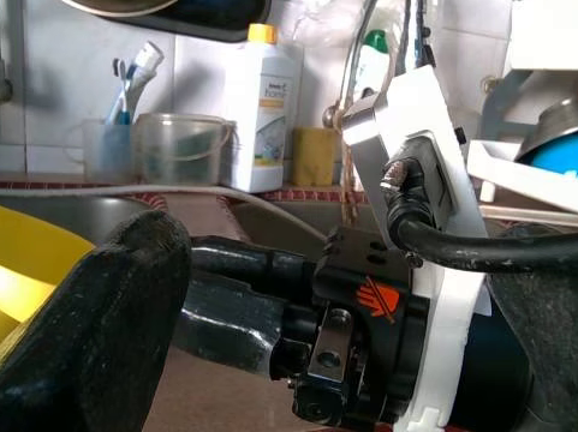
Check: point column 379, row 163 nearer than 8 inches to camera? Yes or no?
Yes.
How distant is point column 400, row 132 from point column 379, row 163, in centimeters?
1.0 centimeters.
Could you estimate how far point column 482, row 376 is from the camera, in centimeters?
14.3 centimeters.
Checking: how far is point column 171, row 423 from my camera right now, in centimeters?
22.6 centimeters.
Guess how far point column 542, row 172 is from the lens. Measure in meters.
0.646 meters.
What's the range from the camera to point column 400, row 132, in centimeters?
11.9 centimeters.
